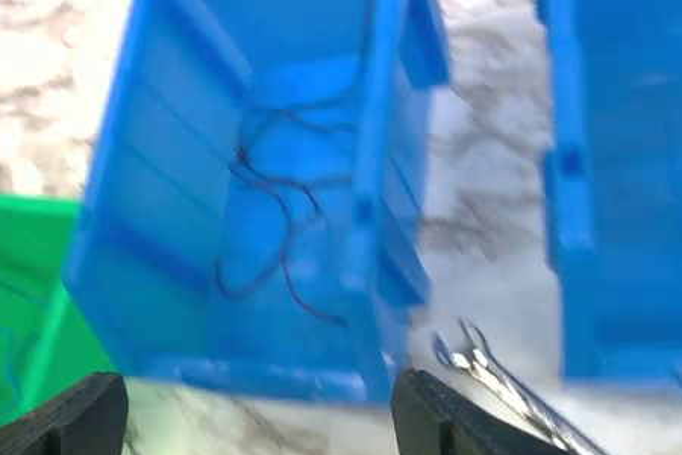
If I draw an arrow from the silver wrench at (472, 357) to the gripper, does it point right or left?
left
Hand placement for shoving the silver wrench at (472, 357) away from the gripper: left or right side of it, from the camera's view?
left
